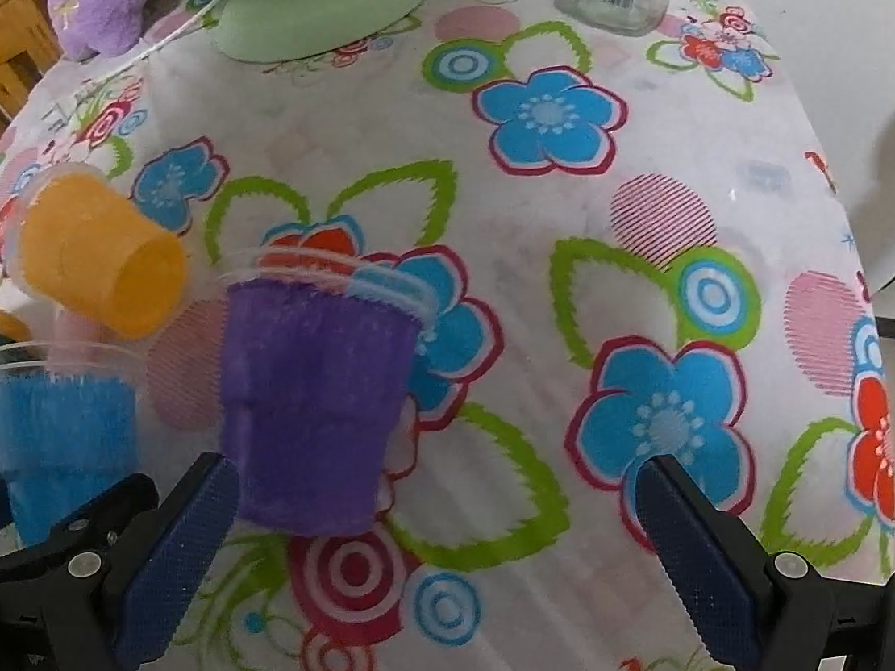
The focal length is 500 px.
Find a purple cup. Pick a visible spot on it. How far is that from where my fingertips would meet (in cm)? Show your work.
Where the fingertips would meet: at (441, 456), depth: about 12.9 cm
Purple cup: at (321, 330), depth: about 13.5 cm
Forward = object depth - fingertip depth = 13.5 - 12.9 = 0.6 cm
Right of the fingertips: about -3.3 cm
Down from the fingertips: about -3.3 cm
Total distance = sqrt(forward^2 + right^2 + down^2) = sqrt(0.6^2 + (-3.3)^2 + (-3.3)^2) = 4.7 cm
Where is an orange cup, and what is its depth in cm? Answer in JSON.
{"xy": [84, 250], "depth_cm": 17.6}
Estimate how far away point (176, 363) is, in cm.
20.7
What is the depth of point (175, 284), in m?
0.216
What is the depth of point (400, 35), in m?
0.296
